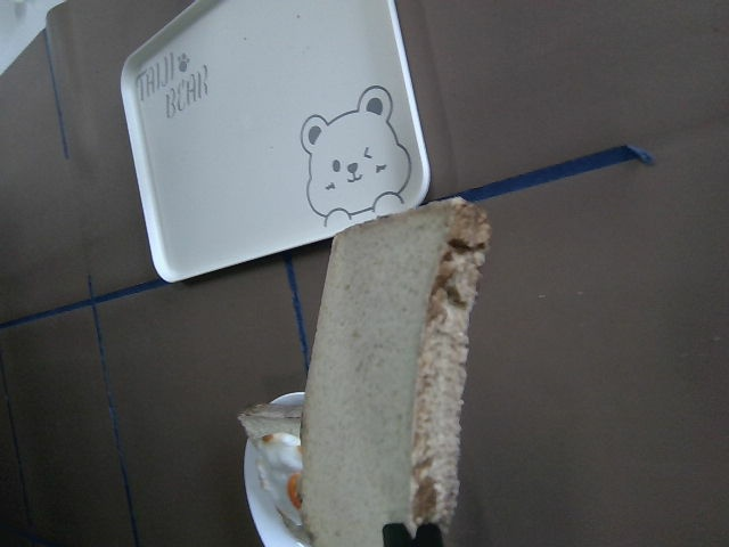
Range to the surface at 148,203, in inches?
Around 24.7 in.
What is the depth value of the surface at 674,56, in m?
The surface at 674,56 sits about 0.303 m away.
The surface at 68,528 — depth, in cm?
It's roughly 86.4 cm from the lens.
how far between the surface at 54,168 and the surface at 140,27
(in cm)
About 29.5 cm.
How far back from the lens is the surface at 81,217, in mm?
Approximately 752 mm.
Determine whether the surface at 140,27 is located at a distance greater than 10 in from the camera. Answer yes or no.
yes
